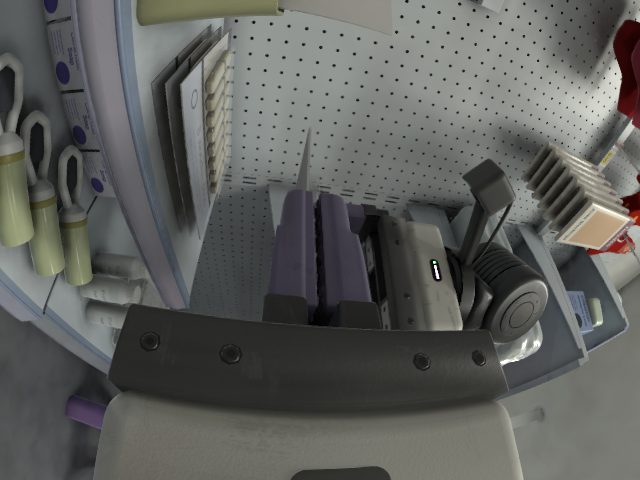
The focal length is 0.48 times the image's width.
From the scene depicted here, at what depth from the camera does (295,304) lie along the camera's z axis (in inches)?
3.04

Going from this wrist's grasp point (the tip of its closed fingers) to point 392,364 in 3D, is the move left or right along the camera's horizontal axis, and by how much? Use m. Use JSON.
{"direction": "right", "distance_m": 0.021}

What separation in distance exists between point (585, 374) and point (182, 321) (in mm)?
2553

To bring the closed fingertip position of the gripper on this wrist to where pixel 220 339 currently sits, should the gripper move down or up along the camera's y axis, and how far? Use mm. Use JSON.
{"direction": "down", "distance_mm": 27}

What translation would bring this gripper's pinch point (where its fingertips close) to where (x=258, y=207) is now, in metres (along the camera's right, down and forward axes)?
(-0.128, -0.065, 0.525)

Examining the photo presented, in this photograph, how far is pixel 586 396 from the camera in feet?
4.576

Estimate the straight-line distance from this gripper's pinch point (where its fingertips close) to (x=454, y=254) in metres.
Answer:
0.146

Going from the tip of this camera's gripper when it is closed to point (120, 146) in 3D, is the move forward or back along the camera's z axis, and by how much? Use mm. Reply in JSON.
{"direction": "forward", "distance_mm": 58}

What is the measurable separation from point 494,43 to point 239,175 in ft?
1.697

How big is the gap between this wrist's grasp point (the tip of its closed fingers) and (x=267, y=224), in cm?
58.3

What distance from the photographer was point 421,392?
6.0cm

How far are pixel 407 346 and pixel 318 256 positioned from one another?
1.77 inches

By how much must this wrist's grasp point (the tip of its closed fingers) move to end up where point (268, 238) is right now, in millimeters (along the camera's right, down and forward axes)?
(-120, 2, 612)

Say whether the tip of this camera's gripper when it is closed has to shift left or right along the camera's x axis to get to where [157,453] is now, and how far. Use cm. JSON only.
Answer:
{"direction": "left", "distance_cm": 2.4}

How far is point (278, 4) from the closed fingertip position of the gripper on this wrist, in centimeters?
15.9

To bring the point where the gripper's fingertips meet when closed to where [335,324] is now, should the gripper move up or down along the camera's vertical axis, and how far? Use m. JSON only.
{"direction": "down", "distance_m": 0.028}

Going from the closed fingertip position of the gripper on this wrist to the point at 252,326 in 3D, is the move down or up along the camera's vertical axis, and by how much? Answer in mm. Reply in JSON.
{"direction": "down", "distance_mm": 25}

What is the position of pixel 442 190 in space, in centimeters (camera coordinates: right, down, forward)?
(26.2, -10.6, 62.0)

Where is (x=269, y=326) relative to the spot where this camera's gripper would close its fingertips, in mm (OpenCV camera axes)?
(-6, 25, -66)

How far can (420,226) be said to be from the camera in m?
0.235
